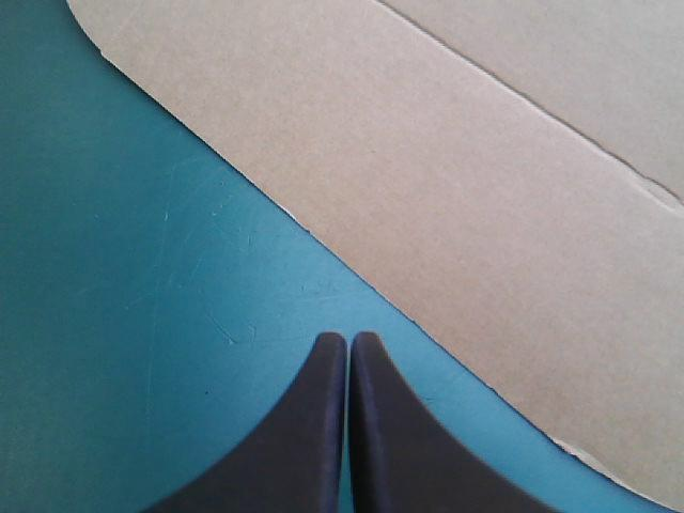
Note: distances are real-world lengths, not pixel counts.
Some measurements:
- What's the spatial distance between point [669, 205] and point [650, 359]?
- 6.4 centimetres or so.
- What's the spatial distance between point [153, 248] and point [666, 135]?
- 22.9 centimetres or so.
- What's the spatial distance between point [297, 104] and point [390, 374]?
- 17.5 centimetres or so.
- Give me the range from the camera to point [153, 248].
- Close to 23.3 centimetres.
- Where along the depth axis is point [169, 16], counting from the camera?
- 27.1 centimetres or so.
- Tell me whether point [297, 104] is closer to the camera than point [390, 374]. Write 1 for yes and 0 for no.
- 0
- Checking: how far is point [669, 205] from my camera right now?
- 22.0 centimetres from the camera.
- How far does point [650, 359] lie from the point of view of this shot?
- 20.3 centimetres.
